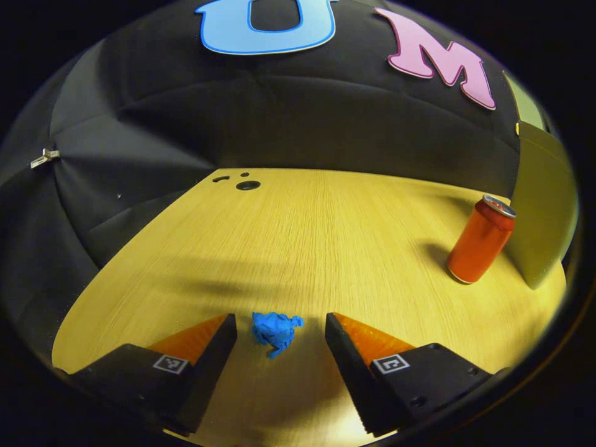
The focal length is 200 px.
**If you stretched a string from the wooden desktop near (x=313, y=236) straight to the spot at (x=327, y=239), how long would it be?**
0.021 m

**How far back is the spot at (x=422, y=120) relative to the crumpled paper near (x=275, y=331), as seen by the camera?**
0.215 m

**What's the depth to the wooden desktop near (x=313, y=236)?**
0.275 m

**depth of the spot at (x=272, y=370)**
0.114 m

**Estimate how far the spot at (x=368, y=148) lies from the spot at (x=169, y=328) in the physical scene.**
0.526 m

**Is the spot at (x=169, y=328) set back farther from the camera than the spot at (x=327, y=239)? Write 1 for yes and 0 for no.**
0

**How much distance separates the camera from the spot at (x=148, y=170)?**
0.418 m

